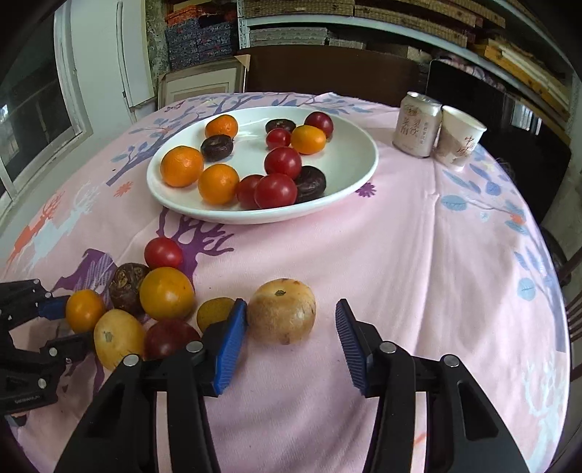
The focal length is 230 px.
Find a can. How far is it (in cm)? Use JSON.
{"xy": [417, 126], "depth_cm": 23.8}
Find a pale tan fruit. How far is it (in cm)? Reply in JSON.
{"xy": [282, 311], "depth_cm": 10.6}
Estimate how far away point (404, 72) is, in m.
0.662
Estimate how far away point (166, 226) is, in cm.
18.7
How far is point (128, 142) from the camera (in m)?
0.335
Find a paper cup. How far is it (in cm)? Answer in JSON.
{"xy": [458, 138], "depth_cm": 21.5}
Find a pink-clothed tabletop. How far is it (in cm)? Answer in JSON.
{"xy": [418, 255], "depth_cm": 16.4}
